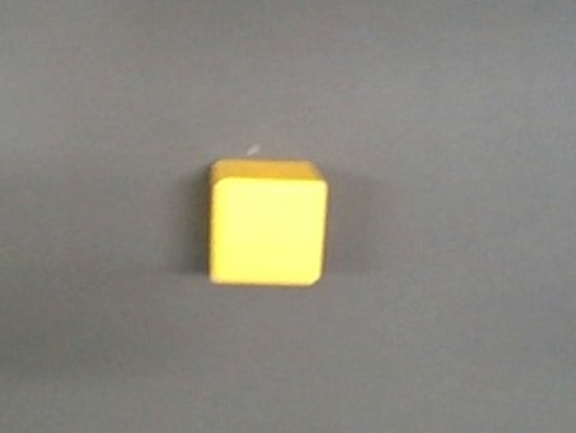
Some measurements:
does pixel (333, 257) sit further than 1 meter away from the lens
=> no
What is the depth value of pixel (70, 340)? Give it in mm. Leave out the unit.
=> 446
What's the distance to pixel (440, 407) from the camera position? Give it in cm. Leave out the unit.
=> 48.2
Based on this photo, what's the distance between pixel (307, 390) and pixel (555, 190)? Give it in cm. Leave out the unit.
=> 16.9
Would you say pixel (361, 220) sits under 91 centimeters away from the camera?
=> yes
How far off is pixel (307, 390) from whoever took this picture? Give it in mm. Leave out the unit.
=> 470
